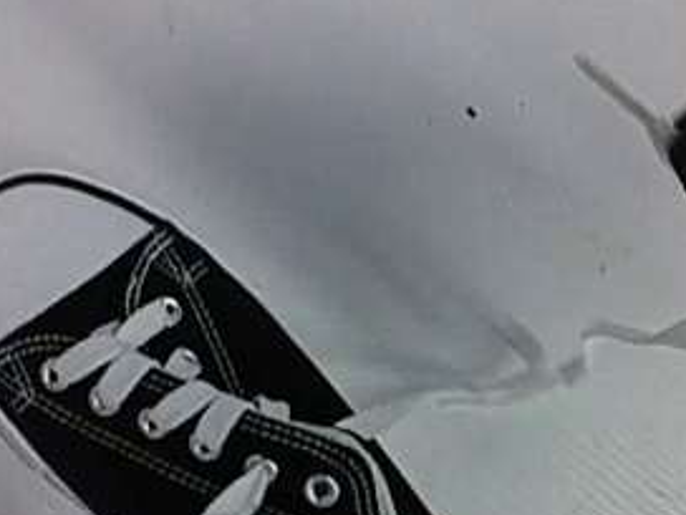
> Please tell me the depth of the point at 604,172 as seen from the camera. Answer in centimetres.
34.4 cm.
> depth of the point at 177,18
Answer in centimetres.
34.7 cm.
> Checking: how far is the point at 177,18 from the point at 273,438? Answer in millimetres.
196 mm.
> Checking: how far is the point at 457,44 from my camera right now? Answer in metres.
0.361 m.
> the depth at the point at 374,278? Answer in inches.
12.2 in.
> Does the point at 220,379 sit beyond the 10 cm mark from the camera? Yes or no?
Yes.
